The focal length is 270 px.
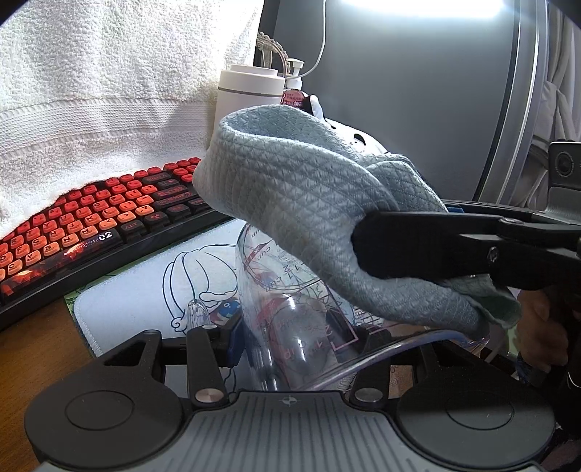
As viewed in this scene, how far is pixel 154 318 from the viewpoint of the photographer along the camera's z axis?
0.515ft

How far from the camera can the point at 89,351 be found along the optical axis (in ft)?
0.401

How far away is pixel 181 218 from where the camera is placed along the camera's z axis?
22.3 cm

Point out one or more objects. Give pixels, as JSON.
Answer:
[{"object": "red-keyed keyboard", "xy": [86, 232]}]

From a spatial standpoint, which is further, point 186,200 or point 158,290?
point 186,200

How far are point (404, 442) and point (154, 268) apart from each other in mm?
202

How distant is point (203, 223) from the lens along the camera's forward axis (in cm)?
23.7

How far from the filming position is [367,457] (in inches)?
1.62

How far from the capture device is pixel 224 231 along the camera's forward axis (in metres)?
0.249

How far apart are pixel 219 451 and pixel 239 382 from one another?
3.27 inches

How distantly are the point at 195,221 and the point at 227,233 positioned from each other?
3.3cm

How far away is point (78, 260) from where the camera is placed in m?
0.156

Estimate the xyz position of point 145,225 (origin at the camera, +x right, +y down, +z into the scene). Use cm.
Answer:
(-12.5, -1.6, 20.3)

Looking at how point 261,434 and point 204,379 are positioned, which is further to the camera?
point 204,379

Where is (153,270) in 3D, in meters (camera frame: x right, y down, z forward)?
(-0.110, 0.020, 0.191)

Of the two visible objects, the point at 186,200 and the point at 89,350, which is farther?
the point at 186,200

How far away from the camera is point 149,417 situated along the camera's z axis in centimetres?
4.8
